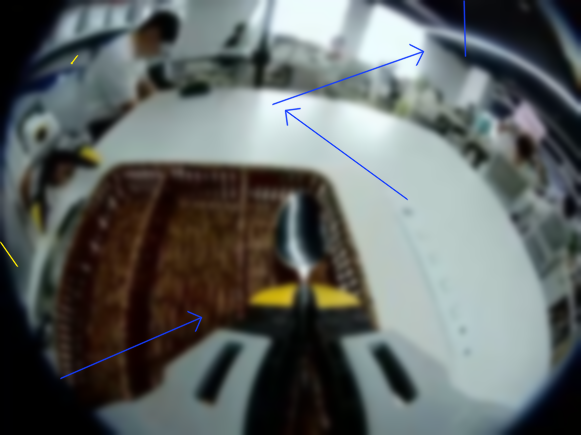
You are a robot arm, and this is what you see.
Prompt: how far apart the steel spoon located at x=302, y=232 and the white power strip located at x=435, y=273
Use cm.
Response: 19.6 centimetres

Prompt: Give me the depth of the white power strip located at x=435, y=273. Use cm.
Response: 19.0 centimetres

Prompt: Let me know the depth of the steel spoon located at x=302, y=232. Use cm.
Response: 13.3 centimetres

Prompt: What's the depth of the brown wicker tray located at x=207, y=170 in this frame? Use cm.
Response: 17.4 centimetres

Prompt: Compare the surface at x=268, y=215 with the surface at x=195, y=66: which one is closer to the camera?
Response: the surface at x=268, y=215

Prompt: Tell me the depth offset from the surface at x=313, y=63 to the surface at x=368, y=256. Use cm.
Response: -134.8 centimetres

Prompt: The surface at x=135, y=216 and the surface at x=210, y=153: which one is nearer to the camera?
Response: the surface at x=135, y=216

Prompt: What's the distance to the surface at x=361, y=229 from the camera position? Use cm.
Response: 21.9 centimetres

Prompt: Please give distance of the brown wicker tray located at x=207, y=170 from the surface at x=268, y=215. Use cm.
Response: 7.7 centimetres

